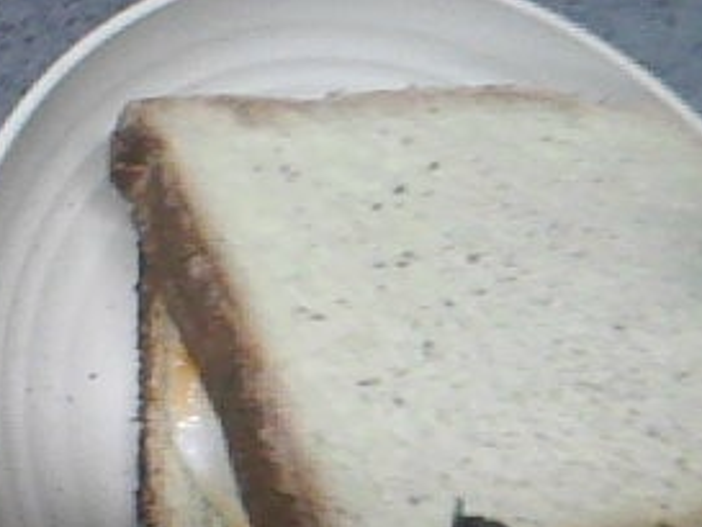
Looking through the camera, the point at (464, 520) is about 116 millimeters away.
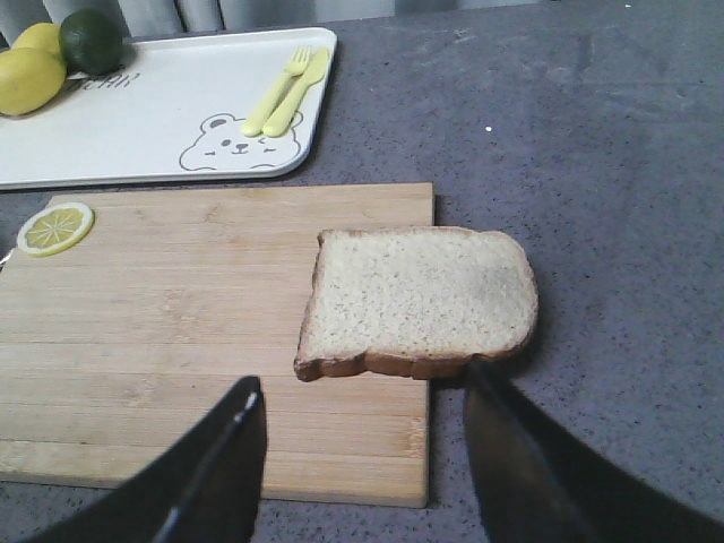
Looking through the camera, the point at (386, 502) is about 279 millimeters away.
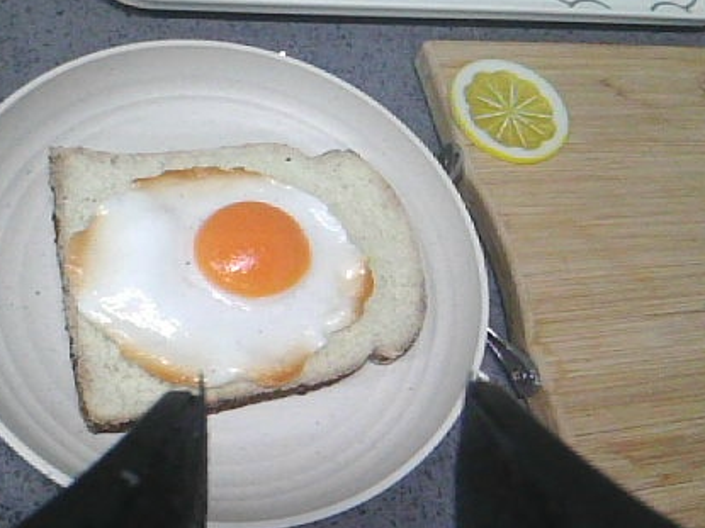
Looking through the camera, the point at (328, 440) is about 297 millimeters away.
